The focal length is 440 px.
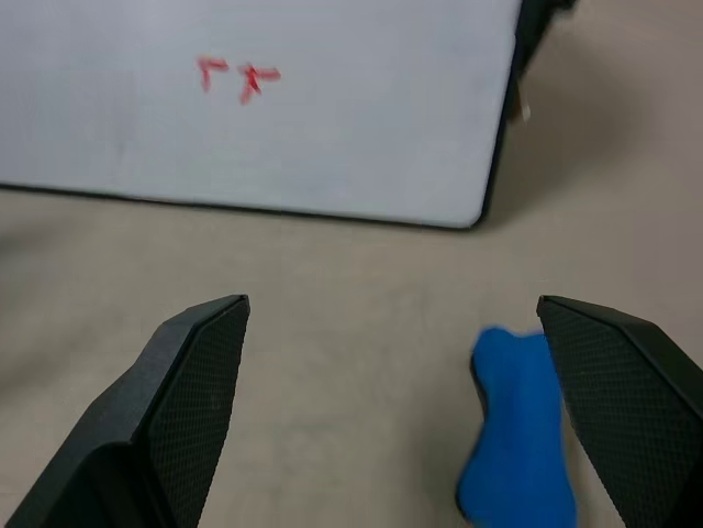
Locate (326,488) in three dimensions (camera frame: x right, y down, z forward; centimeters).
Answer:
(-0.7, 8.3, 15.9)

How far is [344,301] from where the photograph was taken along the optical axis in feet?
0.687

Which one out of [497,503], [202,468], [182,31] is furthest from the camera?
[182,31]

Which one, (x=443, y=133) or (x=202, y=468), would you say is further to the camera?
(x=443, y=133)

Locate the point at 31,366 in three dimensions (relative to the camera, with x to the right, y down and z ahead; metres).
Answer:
(-0.143, 0.047, 0.194)

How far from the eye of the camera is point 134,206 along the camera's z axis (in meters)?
0.249

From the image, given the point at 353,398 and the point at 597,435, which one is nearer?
the point at 597,435

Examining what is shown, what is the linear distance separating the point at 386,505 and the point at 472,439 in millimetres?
42

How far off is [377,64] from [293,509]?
0.609ft

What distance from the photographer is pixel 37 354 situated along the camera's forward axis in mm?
197

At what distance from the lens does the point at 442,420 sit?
174 mm

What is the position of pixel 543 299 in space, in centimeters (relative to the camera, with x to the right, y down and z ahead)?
(4.7, 0.9, 10.2)

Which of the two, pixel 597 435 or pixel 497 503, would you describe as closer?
pixel 597 435

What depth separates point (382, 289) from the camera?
213 millimetres

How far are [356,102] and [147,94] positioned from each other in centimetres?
10.5

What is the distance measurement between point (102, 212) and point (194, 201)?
0.183ft

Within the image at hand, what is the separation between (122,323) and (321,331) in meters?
0.095

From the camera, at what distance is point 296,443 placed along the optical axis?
169mm

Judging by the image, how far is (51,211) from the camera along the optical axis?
0.248 m

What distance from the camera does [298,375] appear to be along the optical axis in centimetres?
18.7

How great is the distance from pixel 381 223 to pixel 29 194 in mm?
211

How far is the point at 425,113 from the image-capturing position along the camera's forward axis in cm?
20.4

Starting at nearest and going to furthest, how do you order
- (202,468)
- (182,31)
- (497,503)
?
(202,468) → (497,503) → (182,31)
